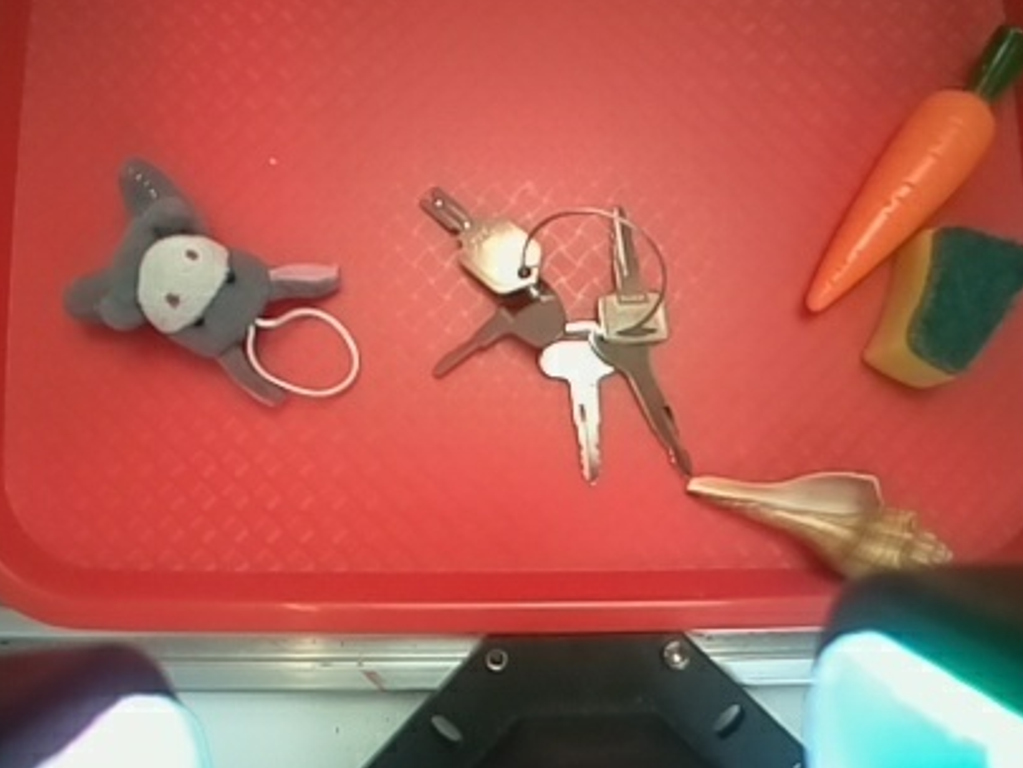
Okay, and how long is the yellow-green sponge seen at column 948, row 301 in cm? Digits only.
6.1
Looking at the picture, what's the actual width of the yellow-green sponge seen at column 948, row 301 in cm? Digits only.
4.2
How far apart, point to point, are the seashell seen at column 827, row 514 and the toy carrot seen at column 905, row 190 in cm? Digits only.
11.6
